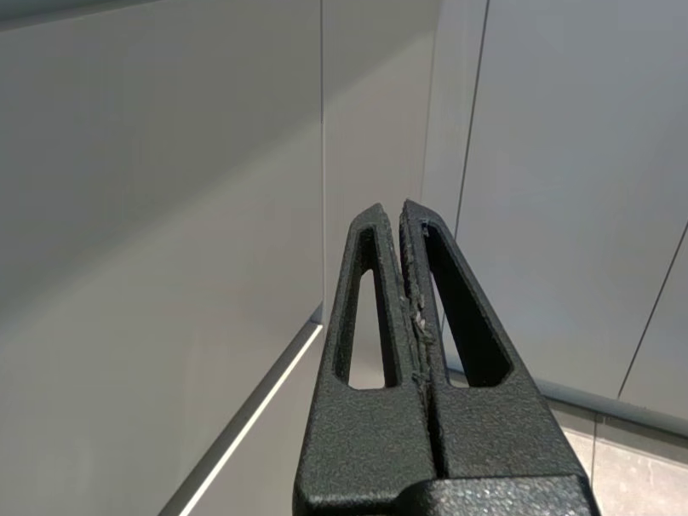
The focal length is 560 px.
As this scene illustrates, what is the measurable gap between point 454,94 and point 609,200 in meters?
0.27

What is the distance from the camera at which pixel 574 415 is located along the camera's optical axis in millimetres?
1051

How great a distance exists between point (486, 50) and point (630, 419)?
28.78 inches

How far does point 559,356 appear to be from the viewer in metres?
0.96

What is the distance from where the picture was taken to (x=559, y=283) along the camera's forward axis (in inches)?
34.84

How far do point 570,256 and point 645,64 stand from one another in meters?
0.30

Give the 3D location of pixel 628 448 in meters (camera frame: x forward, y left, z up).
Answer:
(0.986, -0.514, -0.345)

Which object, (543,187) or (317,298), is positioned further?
(543,187)

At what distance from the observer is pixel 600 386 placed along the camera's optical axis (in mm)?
957

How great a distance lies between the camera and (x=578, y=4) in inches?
26.57

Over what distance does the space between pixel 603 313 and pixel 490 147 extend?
13.04 inches

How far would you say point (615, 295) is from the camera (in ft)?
2.81

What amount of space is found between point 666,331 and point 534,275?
218 millimetres

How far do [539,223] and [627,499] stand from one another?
48.6 cm

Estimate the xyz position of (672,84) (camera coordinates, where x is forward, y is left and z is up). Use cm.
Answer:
(68.2, -40.8, 21.5)

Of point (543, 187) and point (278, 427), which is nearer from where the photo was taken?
point (278, 427)

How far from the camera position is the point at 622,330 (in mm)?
886

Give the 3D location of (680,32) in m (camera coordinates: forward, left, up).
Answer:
(0.651, -0.400, 0.268)

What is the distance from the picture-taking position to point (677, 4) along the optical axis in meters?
0.64

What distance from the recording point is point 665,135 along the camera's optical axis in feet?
2.35
